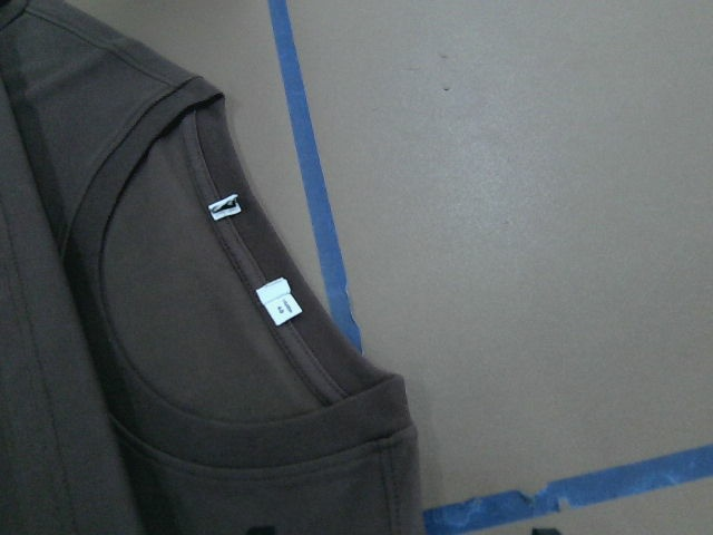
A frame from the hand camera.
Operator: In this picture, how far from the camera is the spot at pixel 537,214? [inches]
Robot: 8.9 in.
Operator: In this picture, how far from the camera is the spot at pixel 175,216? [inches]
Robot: 9.5 in.
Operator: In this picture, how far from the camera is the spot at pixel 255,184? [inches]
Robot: 9.7 in.
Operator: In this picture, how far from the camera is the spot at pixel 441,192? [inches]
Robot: 9.3 in.
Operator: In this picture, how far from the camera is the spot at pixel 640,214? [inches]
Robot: 8.8 in.
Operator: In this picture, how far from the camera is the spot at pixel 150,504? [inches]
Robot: 7.6 in.
